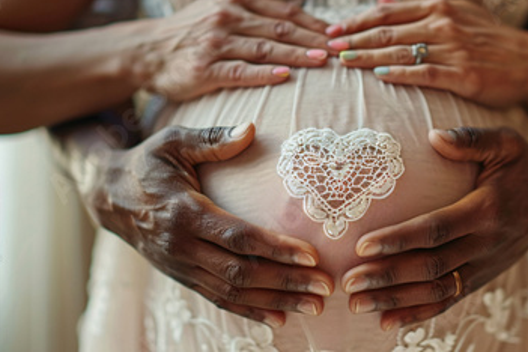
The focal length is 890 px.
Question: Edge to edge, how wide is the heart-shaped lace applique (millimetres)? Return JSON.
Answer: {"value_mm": 74}

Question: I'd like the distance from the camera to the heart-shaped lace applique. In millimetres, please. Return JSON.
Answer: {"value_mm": 555}

